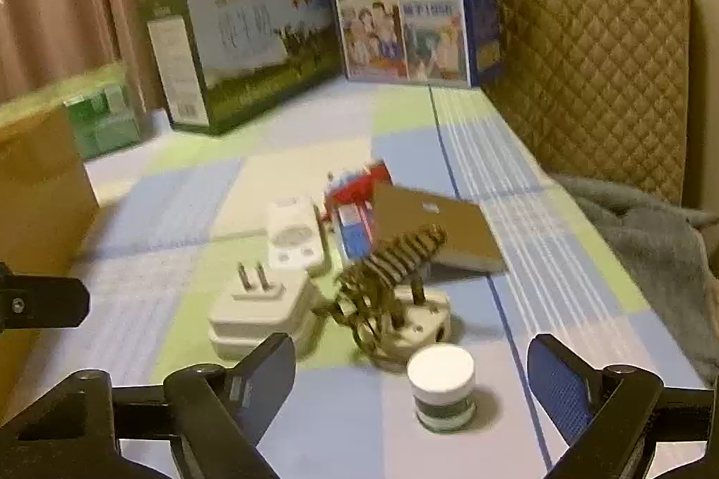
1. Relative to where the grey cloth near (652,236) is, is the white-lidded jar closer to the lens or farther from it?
Closer
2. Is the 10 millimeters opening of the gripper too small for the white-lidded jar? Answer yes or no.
Yes
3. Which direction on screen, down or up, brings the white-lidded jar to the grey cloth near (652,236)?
Up
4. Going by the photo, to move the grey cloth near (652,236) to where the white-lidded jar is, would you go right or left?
Left
